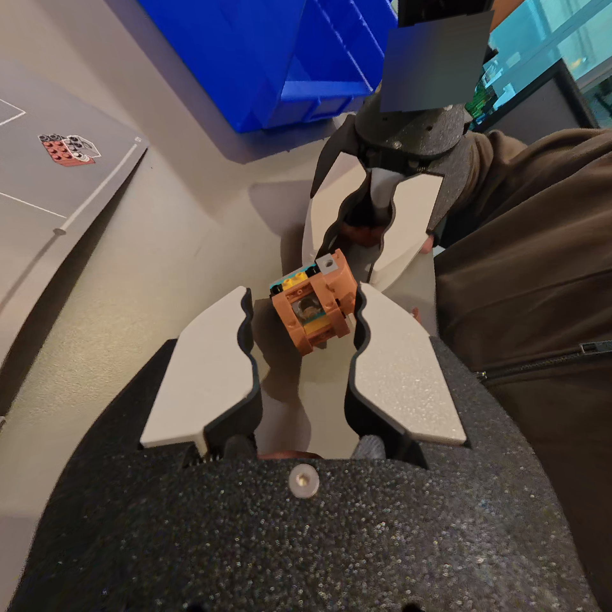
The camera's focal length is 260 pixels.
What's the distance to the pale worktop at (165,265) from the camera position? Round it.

0.14 m

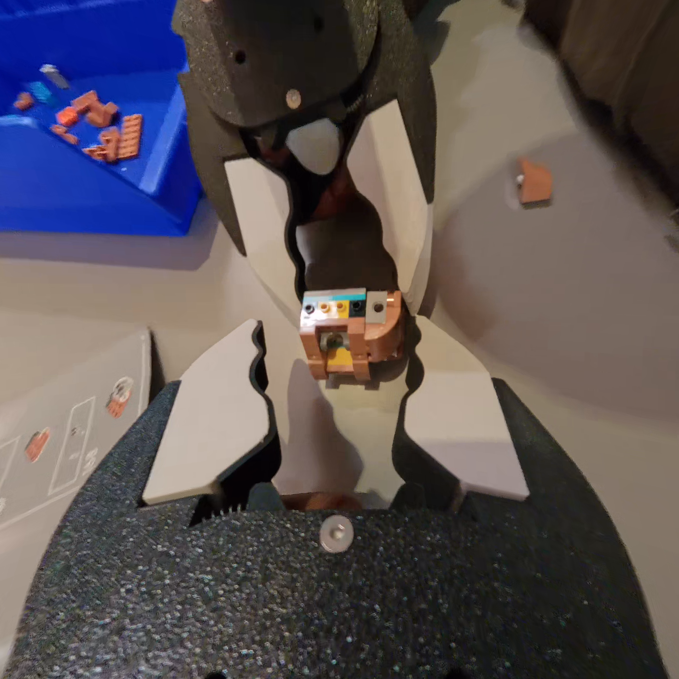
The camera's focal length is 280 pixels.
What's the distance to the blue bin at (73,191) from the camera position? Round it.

0.18 m

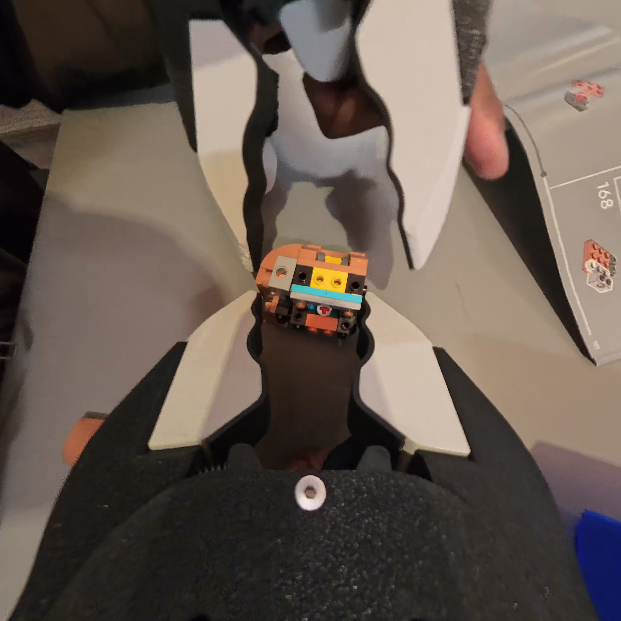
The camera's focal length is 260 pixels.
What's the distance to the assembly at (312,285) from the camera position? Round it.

0.12 m

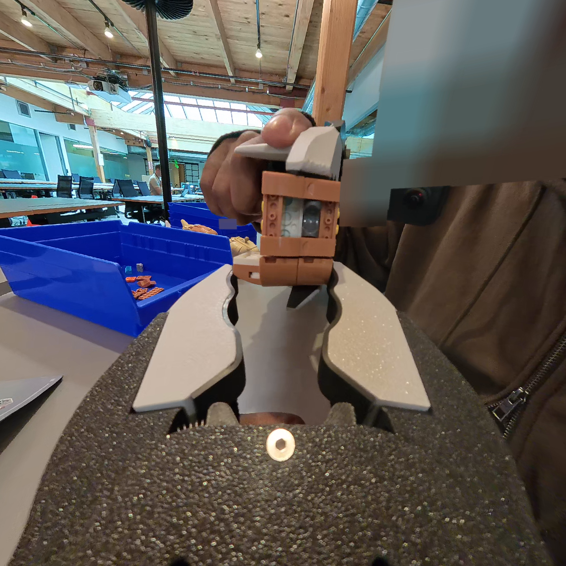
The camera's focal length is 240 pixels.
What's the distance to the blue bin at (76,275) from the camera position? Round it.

0.29 m

